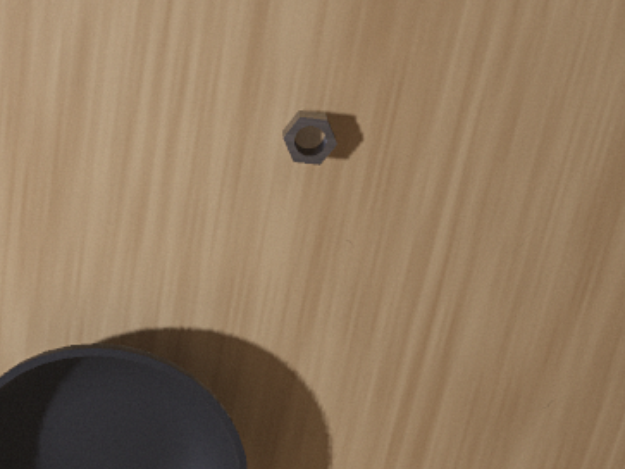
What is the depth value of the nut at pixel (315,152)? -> approx. 0.353 m
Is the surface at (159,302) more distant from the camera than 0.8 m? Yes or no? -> no
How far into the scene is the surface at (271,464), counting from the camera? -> approx. 0.407 m
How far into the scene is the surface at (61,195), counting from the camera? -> approx. 0.360 m
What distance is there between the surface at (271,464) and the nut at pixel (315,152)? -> approx. 0.131 m
